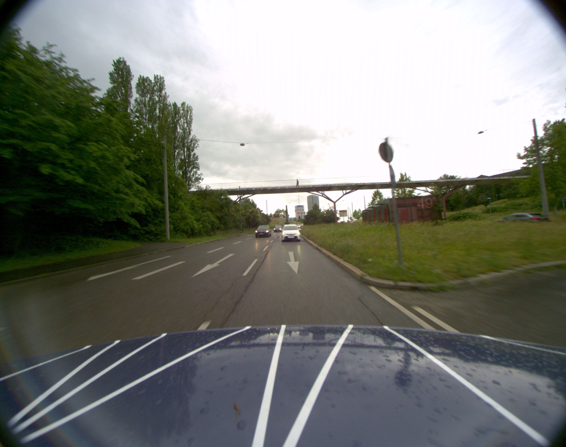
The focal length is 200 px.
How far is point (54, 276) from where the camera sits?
709 cm

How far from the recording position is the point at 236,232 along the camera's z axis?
3812cm

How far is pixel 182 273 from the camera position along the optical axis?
290 inches

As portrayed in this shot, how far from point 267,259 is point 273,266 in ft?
5.84

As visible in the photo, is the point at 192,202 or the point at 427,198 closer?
the point at 427,198

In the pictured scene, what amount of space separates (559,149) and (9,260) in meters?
49.0

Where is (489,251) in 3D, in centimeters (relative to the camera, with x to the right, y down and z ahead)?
(778, 98, 753)

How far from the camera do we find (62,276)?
7.05m

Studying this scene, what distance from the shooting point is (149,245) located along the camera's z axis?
1674 centimetres

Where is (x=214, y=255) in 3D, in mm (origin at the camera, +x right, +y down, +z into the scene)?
(-4037, 1721, 11623)

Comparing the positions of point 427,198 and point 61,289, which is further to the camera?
point 427,198

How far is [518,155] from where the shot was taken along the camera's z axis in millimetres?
25219

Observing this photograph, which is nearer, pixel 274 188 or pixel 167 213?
pixel 167 213

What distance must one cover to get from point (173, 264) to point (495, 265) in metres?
11.4

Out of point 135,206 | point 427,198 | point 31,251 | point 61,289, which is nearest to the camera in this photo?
point 61,289

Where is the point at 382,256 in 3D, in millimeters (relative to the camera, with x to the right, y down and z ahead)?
(3717, 1163, 7502)

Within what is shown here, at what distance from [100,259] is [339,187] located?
3380 cm

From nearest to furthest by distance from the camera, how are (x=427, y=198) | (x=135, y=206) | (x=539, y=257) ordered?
(x=539, y=257)
(x=135, y=206)
(x=427, y=198)

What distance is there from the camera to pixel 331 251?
9.81 m

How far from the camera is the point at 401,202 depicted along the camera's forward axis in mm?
18014

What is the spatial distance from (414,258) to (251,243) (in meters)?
14.0

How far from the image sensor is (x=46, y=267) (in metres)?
8.66

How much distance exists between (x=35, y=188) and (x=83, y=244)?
5.46 metres
